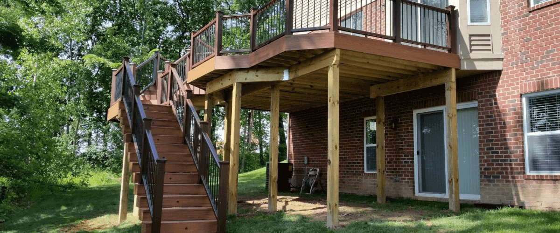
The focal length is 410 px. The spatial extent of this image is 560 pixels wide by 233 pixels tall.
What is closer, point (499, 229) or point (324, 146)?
point (499, 229)

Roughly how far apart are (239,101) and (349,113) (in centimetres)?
433

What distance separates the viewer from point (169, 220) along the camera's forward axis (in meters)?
6.68

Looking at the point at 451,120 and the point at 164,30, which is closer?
the point at 451,120

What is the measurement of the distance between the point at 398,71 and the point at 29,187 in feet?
40.4

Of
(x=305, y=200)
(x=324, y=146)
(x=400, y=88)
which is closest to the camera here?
(x=400, y=88)

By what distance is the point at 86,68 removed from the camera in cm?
2303

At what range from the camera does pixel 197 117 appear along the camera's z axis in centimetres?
820

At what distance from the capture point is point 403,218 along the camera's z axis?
22.9 ft

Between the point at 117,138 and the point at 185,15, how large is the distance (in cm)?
918

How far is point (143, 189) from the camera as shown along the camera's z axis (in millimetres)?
7410

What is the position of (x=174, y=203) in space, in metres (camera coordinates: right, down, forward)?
(-1.84, 1.52, 7.07)

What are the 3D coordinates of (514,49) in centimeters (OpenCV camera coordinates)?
(444, -128, 769)

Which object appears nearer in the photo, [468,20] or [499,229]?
[499,229]

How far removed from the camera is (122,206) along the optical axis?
9578mm

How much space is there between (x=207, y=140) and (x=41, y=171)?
9.39 m

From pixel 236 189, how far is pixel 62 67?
1735 cm

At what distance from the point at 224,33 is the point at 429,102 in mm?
12059

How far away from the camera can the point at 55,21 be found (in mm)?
21672

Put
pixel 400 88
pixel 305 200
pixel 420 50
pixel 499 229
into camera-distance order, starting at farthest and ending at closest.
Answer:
pixel 305 200, pixel 400 88, pixel 420 50, pixel 499 229

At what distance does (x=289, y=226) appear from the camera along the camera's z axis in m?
6.64

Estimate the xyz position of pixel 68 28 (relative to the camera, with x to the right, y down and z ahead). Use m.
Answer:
(-11.57, -4.81, 22.16)

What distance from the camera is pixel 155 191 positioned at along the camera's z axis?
643 centimetres
